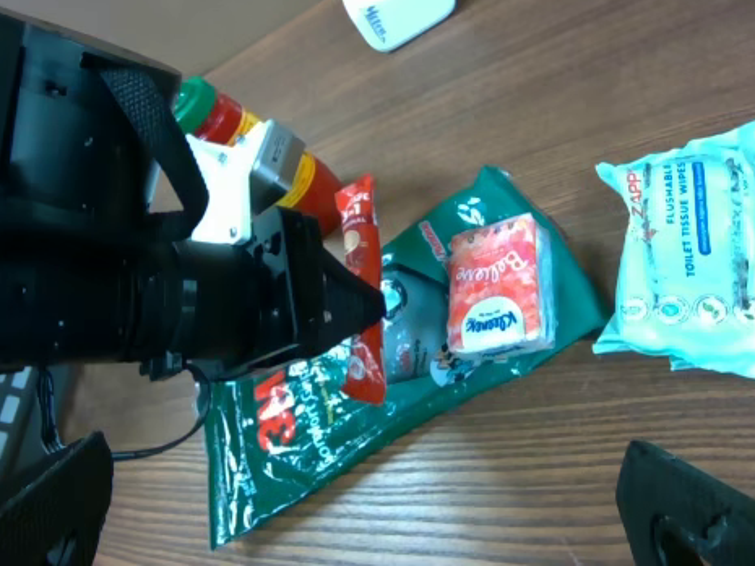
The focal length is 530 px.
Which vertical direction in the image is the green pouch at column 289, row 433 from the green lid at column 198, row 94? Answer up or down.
down
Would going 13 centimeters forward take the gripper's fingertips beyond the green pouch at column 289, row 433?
Nope.
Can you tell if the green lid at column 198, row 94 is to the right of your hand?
Nope.
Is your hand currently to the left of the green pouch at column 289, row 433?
Nope.
